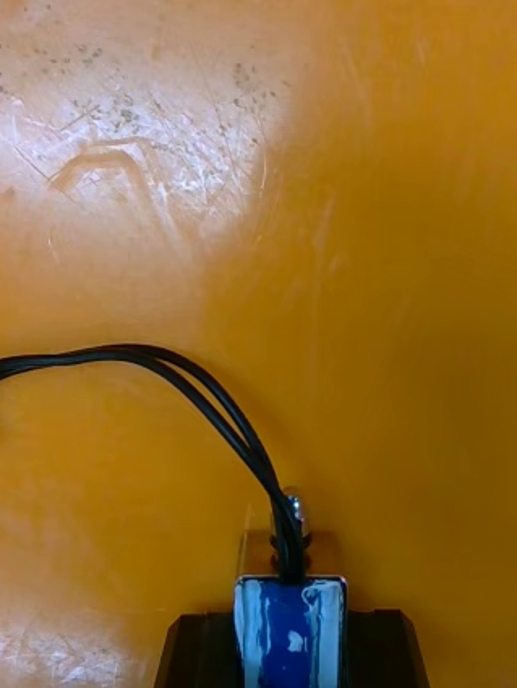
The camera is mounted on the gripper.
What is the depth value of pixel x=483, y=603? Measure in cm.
It's roughly 10.1 cm from the lens.
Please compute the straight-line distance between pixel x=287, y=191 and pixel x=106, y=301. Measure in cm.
Around 3.2 cm.
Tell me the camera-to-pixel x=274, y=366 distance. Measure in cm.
Estimated at 9.8 cm.
